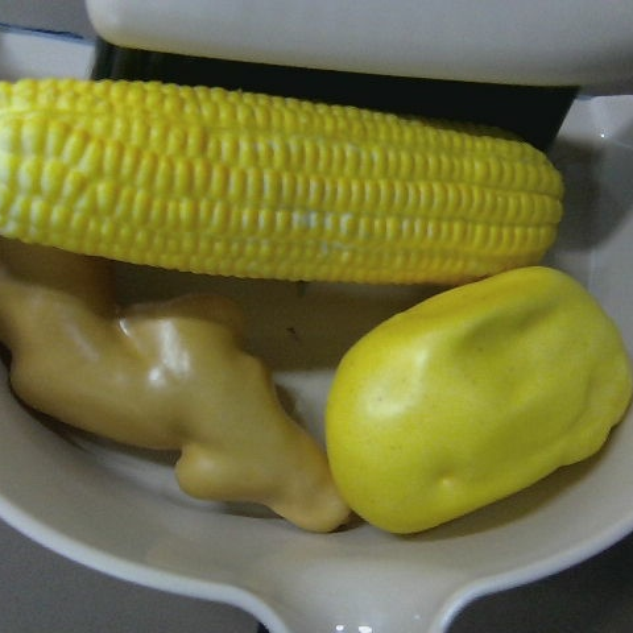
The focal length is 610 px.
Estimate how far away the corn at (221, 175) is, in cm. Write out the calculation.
True size ≈ 4.5 cm
Opposite edges: (211, 273), (231, 92)
Apparent size = √((231 − 211)² + (273 − 92)²) = 182 px
Depth = focal length × true size / apparent size = 610 × 4.5 / 182 = 15.1 cm
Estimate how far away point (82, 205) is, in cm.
13.8
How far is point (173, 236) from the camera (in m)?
0.15
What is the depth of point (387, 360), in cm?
15.0
